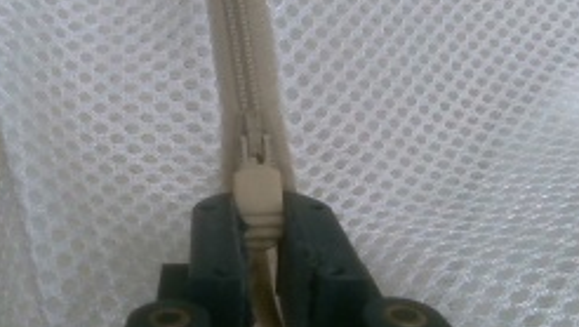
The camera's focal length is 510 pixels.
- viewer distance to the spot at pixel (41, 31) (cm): 11.7
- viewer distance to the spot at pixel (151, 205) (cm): 10.6
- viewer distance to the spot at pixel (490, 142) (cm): 13.6
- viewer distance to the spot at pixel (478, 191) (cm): 12.7
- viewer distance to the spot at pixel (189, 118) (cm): 11.4
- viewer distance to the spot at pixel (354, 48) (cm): 13.5
